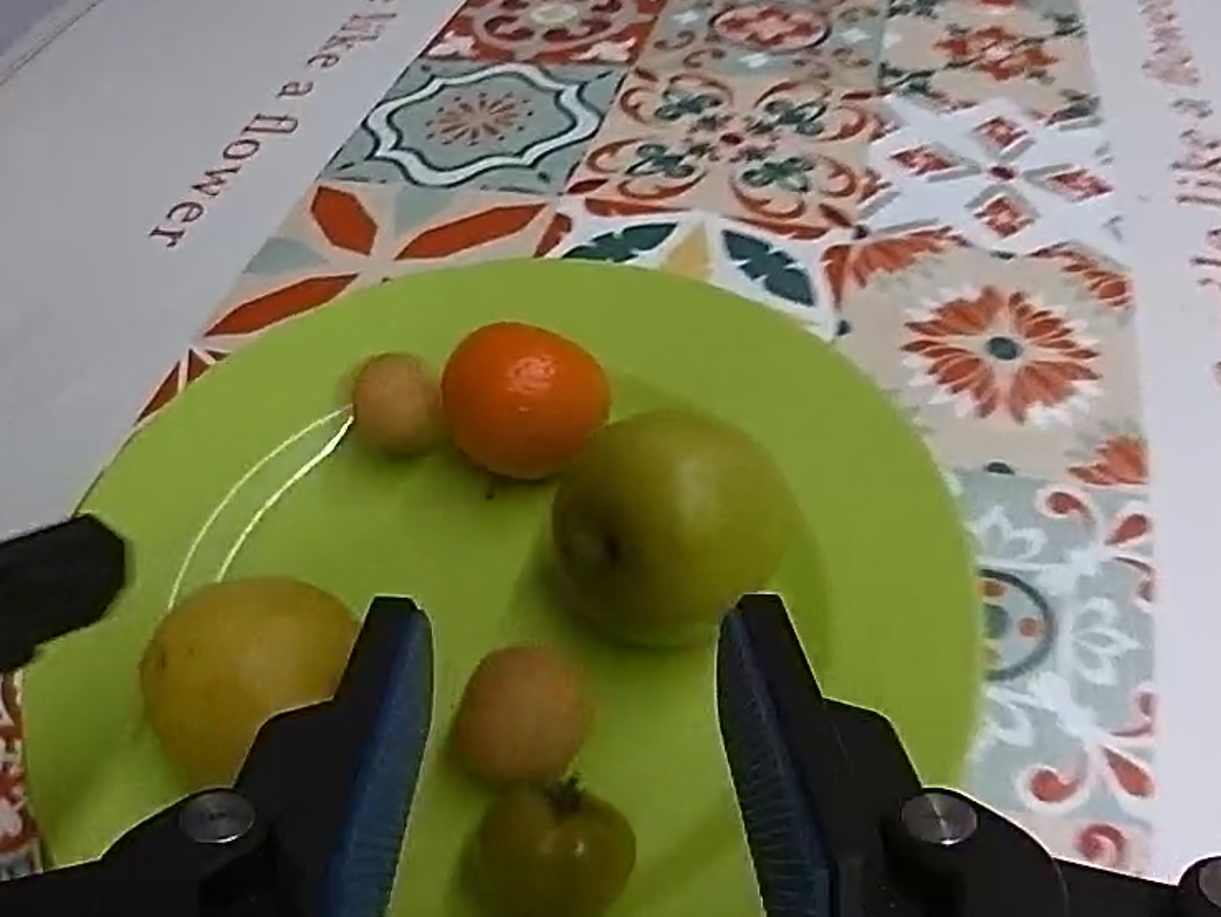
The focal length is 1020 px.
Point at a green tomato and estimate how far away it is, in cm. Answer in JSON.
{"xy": [556, 853], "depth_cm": 16.8}
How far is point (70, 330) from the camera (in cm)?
33.6
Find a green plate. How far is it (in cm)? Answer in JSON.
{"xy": [859, 472], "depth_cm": 23.3}
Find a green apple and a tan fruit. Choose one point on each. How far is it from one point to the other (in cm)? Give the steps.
Green apple: pixel (672, 530), depth ~ 19.4 cm
Tan fruit: pixel (520, 712), depth ~ 18.8 cm
Gap in the image plane ~ 4.6 cm
Depth gap = 19.4 - 18.8 = 0.6 cm
Straight-line distance = sqrt(gap in the image plane**2 + depth gap**2) = sqrt(4.6**2 + 0.6**2) = 4.6 cm
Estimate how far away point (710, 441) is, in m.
0.20
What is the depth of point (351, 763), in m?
0.09
